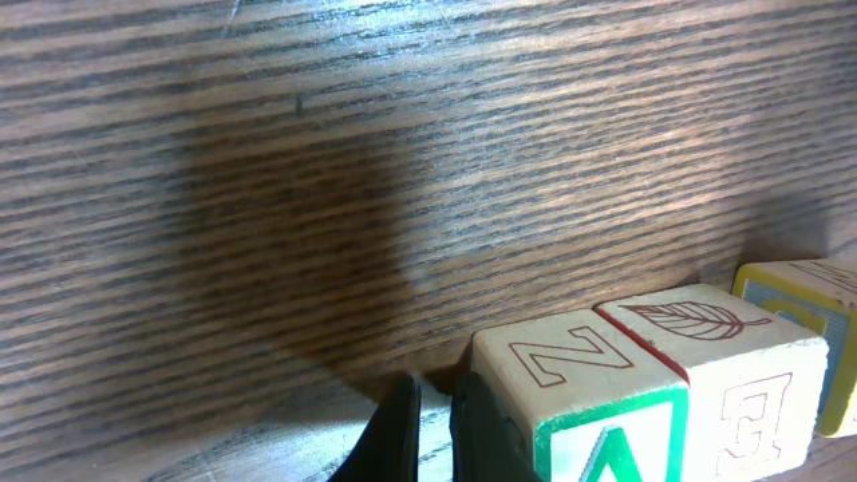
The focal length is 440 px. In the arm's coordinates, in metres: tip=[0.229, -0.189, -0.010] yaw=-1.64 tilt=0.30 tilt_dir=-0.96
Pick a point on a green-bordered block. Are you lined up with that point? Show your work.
Green-bordered block: pixel (591, 396)
Spot straight below the gripper: (424, 390)
Offset right in the image ~ 0.022 m
Offset up in the image ~ 0.015 m
Image right, in the arm's axes = (cos(yaw), sin(yaw)) = (cos(-1.64), sin(-1.64)) = (-0.069, -0.998)
Image up, in the arm's axes = (-sin(yaw), cos(yaw)) = (0.998, -0.069)
Move = offset right * image right + offset up * image up = 0.022 * (-0.069, -0.998) + 0.015 * (0.998, -0.069) = (0.013, -0.023) m
Goal = tip + move = (0.229, -0.189) + (0.013, -0.023) = (0.242, -0.212) m
Length of the move = sqrt(0.013**2 + (-0.023)**2) = 0.026 m
Lined up (within 0.02 m)? 0.026 >= 0.02, so no
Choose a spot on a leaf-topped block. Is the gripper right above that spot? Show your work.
Leaf-topped block: pixel (747, 359)
Spot straight below the gripper: (424, 390)
Offset right in the image ~ 0.052 m
Offset up in the image ~ 0.018 m
Image right, in the arm's axes = (cos(yaw), sin(yaw)) = (cos(-1.64), sin(-1.64)) = (-0.069, -0.998)
Image up, in the arm's axes = (-sin(yaw), cos(yaw)) = (0.998, -0.069)
Move = offset right * image right + offset up * image up = 0.052 * (-0.069, -0.998) + 0.018 * (0.998, -0.069) = (0.014, -0.053) m
Goal = tip + move = (0.229, -0.189) + (0.014, -0.053) = (0.243, -0.242) m
Length of the move = sqrt(0.014**2 + (-0.053)**2) = 0.055 m
Lined up (within 0.02 m)? 0.055 >= 0.02, so no
